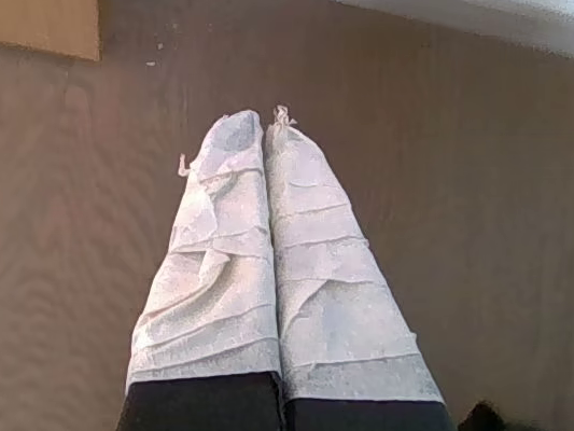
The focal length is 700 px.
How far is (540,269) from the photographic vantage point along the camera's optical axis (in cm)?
80.0

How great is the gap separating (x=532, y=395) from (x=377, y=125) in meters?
0.322

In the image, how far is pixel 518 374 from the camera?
0.772 meters

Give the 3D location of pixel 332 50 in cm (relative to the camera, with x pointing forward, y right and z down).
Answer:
(78.5, 4.8, -18.5)

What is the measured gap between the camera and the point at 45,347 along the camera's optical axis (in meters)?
0.651

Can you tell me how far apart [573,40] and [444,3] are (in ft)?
0.531

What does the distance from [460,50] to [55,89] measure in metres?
0.459

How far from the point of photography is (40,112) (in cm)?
68.6

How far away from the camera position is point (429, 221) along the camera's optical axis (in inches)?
30.62

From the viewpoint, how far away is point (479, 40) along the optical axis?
83.4 centimetres

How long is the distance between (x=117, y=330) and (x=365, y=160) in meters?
0.318

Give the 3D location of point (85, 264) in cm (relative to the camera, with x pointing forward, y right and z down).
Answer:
(67.4, -20.0, 4.8)

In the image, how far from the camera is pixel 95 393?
25.88 inches

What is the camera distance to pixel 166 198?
70.5cm

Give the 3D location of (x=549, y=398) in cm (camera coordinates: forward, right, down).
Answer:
(77.6, 26.6, 18.7)

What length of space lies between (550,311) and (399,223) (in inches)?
7.36

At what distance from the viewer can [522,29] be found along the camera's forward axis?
2.682ft

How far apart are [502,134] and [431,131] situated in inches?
3.31
